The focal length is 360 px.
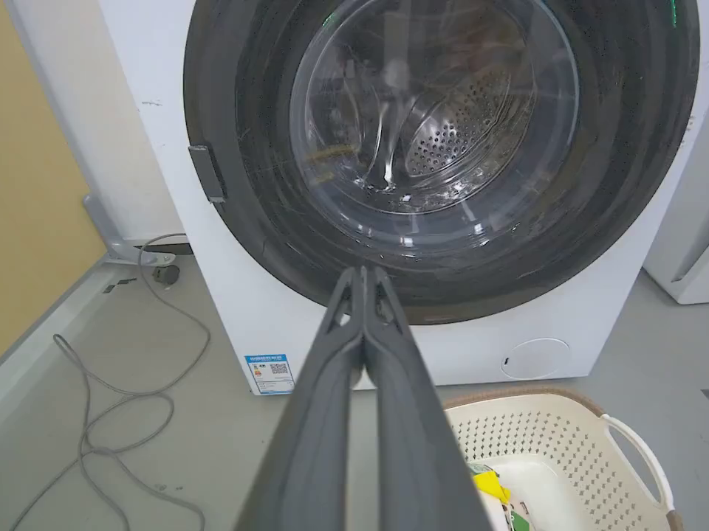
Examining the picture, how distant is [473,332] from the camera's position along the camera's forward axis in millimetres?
556

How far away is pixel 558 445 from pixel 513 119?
0.462 metres

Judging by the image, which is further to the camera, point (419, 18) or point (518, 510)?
point (518, 510)

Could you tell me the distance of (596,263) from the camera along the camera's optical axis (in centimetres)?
47.0

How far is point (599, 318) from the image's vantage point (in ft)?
1.755

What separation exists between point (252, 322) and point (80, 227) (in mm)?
710

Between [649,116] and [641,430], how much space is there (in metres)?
0.522

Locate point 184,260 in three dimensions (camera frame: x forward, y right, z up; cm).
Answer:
(110.1, -51.3, 1.4)

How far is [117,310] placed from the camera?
968 mm

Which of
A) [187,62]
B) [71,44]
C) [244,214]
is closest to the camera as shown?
[187,62]

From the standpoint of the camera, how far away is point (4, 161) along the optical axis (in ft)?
2.476

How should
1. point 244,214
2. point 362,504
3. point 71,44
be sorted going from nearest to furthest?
point 244,214 < point 362,504 < point 71,44

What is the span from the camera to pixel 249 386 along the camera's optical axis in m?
0.722

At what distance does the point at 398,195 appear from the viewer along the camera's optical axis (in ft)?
1.532

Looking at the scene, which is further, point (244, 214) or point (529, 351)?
point (529, 351)

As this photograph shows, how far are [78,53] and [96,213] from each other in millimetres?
395

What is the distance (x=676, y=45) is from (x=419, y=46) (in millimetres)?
229

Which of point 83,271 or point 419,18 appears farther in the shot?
point 83,271

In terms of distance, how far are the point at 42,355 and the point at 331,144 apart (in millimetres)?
906

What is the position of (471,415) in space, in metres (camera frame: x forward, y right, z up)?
(0.499, 0.162, -0.210)

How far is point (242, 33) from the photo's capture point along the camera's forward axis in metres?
0.305

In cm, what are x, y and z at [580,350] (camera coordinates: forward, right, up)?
(58.1, 37.4, -14.3)

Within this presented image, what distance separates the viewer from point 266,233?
420 mm
